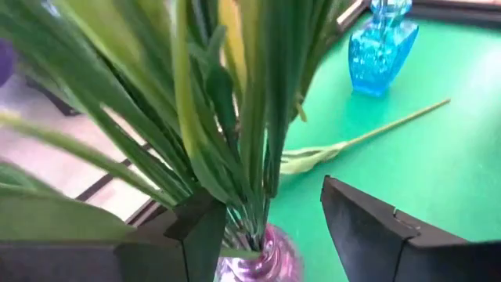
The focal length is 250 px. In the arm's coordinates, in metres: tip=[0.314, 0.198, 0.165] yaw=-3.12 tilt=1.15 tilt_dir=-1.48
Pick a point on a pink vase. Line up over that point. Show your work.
Pink vase: pixel (279, 266)
Going straight down, the gripper lands at: (276, 187)
Error right in the image ~ -0.005 m
Error up in the image ~ -0.007 m
Image right, in the arm's axes = (cos(yaw), sin(yaw)) = (cos(-3.12), sin(-3.12)) = (-1.000, -0.022)
Image up, in the arm's axes = (-sin(yaw), cos(yaw)) = (0.022, -1.000)
Move = error right * image right + error up * image up = -0.005 * (-1.000, -0.022) + (-0.007) * (0.022, -1.000) = (0.005, 0.007) m
Goal = tip + move = (0.314, 0.198) + (0.005, 0.007) = (0.319, 0.205) m
Length of the move = sqrt(0.005**2 + 0.007**2) = 0.009 m
Lined up before moving (within 0.02 m)? 0.009 < 0.02, so yes
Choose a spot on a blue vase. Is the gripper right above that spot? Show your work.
Blue vase: pixel (381, 42)
Going straight down, the gripper lands at: (276, 187)
Error right in the image ~ 0.145 m
Error up in the image ~ 0.254 m
Image right, in the arm's axes = (cos(yaw), sin(yaw)) = (cos(-3.12), sin(-3.12)) = (-1.000, -0.022)
Image up, in the arm's axes = (-sin(yaw), cos(yaw)) = (0.022, -1.000)
Move = error right * image right + error up * image up = 0.145 * (-1.000, -0.022) + 0.254 * (0.022, -1.000) = (-0.139, -0.257) m
Goal = tip + move = (0.314, 0.198) + (-0.139, -0.257) = (0.175, -0.059) m
Length of the move = sqrt((-0.139)**2 + (-0.257)**2) = 0.292 m
Lined up (within 0.02 m)? 0.292 >= 0.02, so no
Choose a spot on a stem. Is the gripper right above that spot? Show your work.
Stem: pixel (427, 110)
Going straight down, the gripper lands at: (276, 187)
Error right in the image ~ 0.210 m
Error up in the image ~ 0.216 m
Image right, in the arm's axes = (cos(yaw), sin(yaw)) = (cos(-3.12), sin(-3.12)) = (-1.000, -0.022)
Image up, in the arm's axes = (-sin(yaw), cos(yaw)) = (0.022, -1.000)
Move = error right * image right + error up * image up = 0.210 * (-1.000, -0.022) + 0.216 * (0.022, -1.000) = (-0.205, -0.221) m
Goal = tip + move = (0.314, 0.198) + (-0.205, -0.221) = (0.109, -0.023) m
Length of the move = sqrt((-0.205)**2 + (-0.221)**2) = 0.301 m
Lined up (within 0.02 m)? 0.301 >= 0.02, so no
